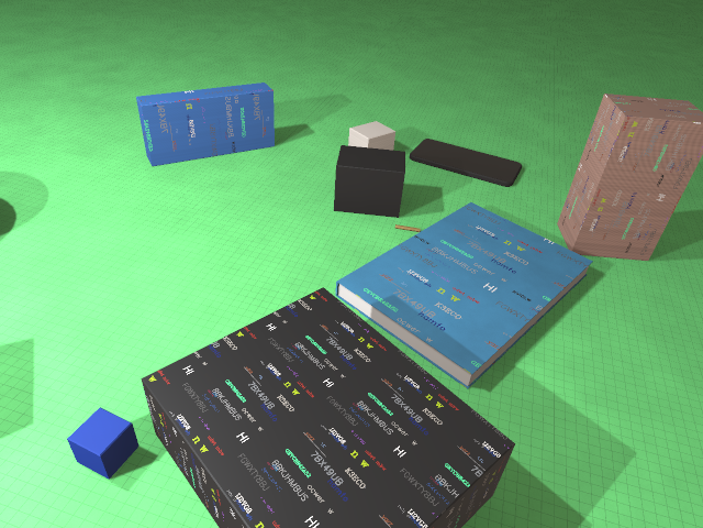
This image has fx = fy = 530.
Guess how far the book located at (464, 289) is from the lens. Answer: 53.3 cm or so.
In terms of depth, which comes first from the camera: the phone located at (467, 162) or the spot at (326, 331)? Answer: The spot at (326, 331) is nearer.
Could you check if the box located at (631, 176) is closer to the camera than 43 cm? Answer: nope
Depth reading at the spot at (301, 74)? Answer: Approximately 107.3 cm.
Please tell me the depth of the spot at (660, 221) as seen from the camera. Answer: About 59.6 cm.
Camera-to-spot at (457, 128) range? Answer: It's roughly 90.8 cm from the lens.
